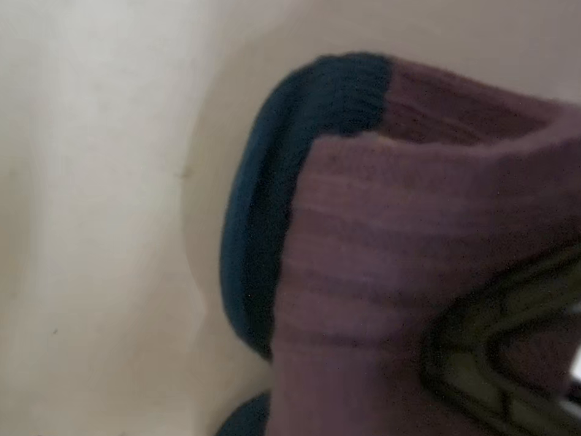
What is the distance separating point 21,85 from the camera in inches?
3.63

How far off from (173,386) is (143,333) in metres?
0.017

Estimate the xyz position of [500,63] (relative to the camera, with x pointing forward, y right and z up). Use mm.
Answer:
(107, 52, 36)

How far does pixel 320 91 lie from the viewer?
0.313ft

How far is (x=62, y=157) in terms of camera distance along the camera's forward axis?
0.096 meters

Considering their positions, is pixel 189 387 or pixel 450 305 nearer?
pixel 450 305

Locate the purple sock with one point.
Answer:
(409, 256)

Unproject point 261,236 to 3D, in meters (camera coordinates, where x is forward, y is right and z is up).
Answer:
(0.097, -0.007, -0.004)

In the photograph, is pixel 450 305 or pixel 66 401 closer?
pixel 450 305

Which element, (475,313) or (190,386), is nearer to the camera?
(475,313)

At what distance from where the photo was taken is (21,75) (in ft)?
0.301

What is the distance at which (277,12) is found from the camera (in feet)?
0.318

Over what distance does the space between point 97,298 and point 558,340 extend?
0.101m

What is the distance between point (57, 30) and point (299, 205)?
0.067 m

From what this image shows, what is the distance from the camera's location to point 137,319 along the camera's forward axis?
0.347ft

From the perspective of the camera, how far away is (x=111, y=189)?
0.323 ft

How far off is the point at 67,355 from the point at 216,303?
0.042 metres

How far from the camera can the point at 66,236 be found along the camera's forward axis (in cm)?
10.0
